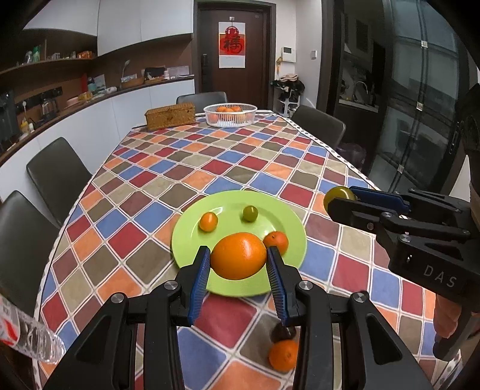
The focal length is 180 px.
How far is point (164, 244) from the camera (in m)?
0.294
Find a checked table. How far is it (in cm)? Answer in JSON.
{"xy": [210, 168], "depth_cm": 48.9}
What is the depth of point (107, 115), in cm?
126.3
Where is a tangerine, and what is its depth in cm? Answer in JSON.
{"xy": [277, 240], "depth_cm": 26.1}
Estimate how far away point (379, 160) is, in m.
1.145
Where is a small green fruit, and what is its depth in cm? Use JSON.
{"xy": [250, 213], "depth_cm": 32.3}
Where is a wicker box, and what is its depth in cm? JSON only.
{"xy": [170, 115], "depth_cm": 78.6}
